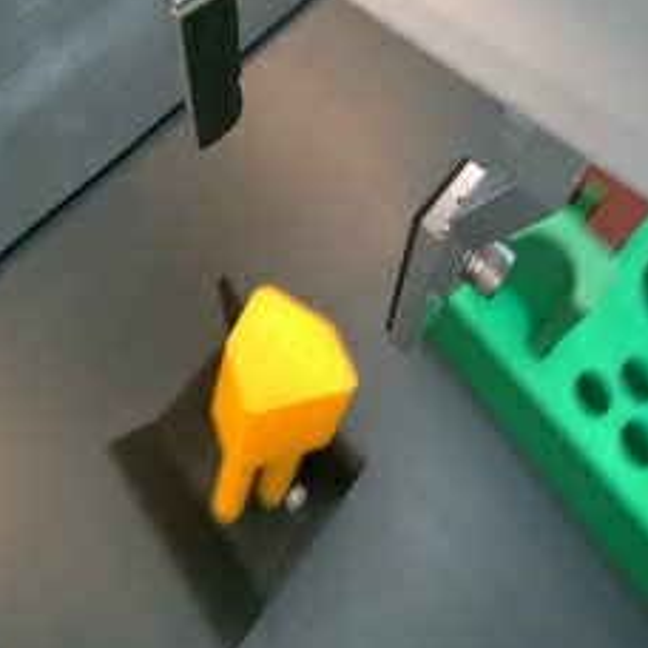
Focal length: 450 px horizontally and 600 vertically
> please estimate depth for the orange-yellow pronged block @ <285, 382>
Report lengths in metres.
0.214
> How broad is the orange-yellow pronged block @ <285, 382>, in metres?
0.064
